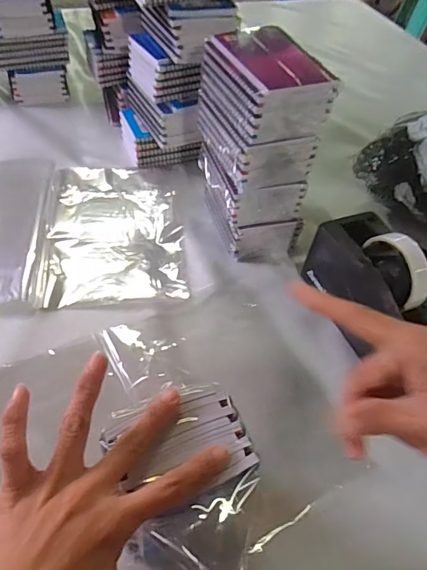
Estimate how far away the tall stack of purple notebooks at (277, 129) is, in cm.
51.9
